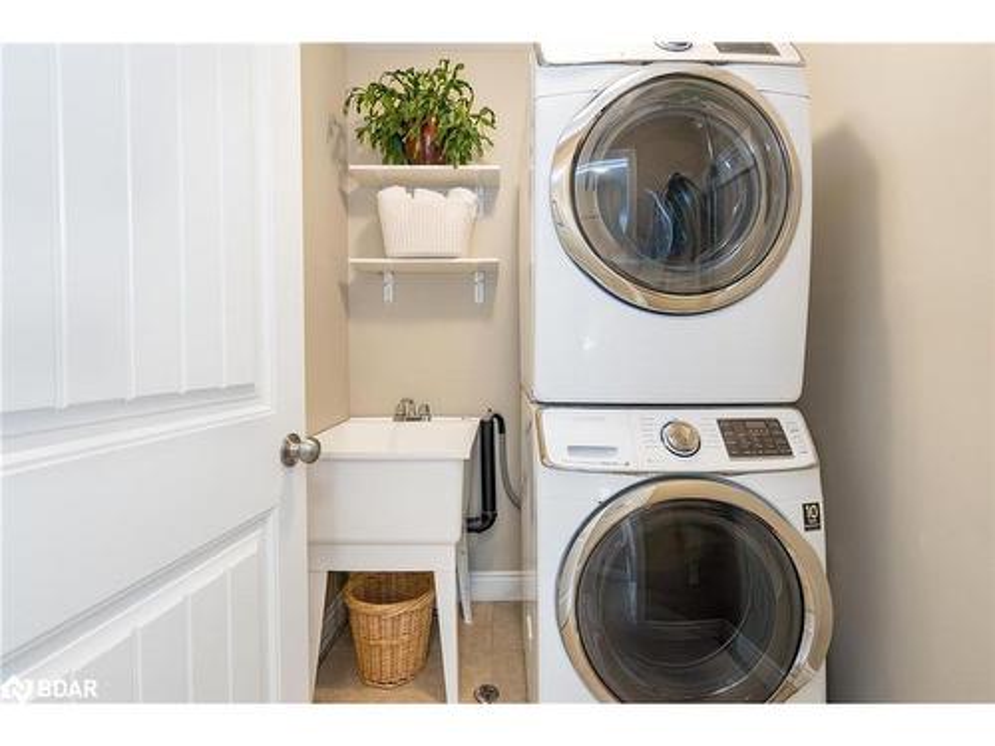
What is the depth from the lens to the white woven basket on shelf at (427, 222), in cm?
186.5
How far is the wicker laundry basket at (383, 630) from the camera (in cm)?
159.9
